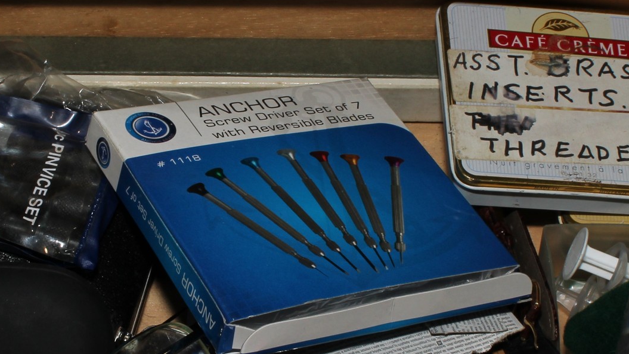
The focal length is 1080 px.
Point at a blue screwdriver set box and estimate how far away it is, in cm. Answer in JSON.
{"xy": [301, 216], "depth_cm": 38.1}
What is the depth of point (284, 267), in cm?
35.7
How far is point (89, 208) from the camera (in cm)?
39.7
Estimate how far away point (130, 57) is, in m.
0.441
